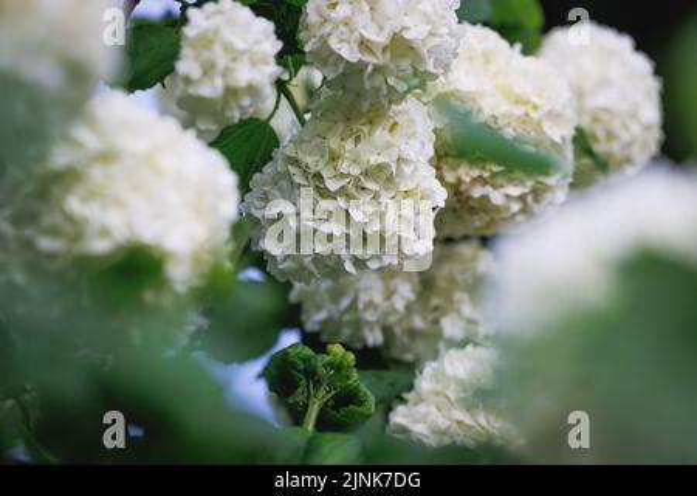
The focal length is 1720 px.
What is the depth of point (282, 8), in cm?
76.0
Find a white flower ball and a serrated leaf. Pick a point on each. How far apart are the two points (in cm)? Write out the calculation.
White flower ball: pixel (135, 192), depth ~ 57.6 cm
Serrated leaf: pixel (488, 141), depth ~ 54.9 cm
Gap across the image ~ 11.7 cm
Depth gap = 57.6 - 54.9 = 2.7 cm
Distance = sqrt(gap across the image**2 + depth gap**2) = sqrt(11.7**2 + 2.7**2) = 12.0 cm
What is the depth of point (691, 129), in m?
0.442
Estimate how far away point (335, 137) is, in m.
0.740
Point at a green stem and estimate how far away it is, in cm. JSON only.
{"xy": [291, 101], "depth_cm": 77.5}
